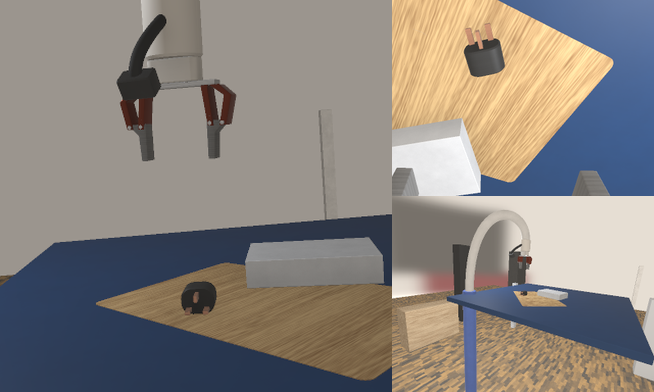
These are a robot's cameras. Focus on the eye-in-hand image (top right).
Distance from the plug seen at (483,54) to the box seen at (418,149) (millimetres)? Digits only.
163
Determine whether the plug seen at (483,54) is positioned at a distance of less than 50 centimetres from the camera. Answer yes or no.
yes
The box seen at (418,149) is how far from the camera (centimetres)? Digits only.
29.6
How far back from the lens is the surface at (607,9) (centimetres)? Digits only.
27.2
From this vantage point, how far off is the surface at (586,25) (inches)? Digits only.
11.0
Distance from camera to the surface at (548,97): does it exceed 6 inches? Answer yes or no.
yes
